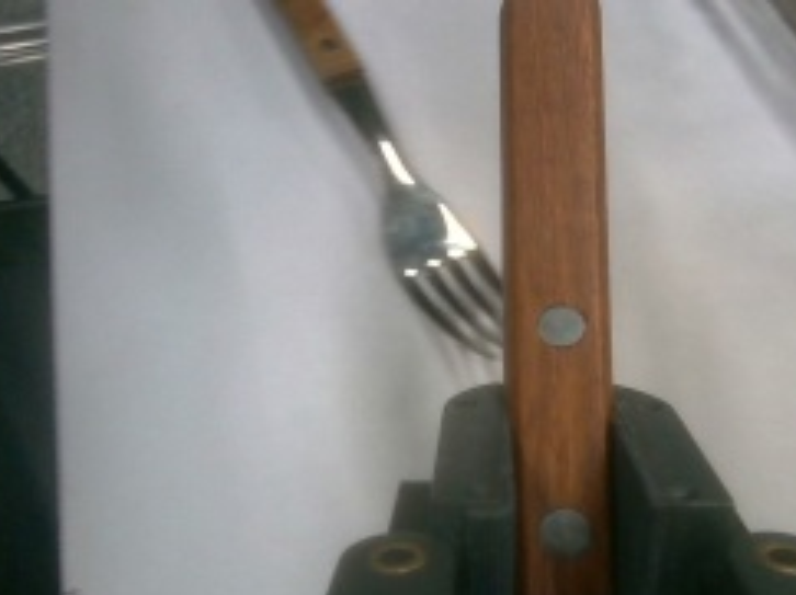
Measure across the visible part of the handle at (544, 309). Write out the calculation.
Actual size ≈ 1.1 cm
Edge pixels: (508, 309), (606, 309)
Apparent size = 606 − 508 = 98 px
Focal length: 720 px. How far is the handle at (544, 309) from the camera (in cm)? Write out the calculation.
Depth = focal length × actual size ÷ apparent size = 720 × 1.1 ÷ 98 = 8.1 cm
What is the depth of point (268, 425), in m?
0.165
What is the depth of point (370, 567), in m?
0.064
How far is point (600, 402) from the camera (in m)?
0.080
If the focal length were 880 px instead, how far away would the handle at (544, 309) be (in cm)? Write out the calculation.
Depth = focal length × actual size ÷ apparent size = 880 × 1.1 ÷ 98 = 9.9 cm
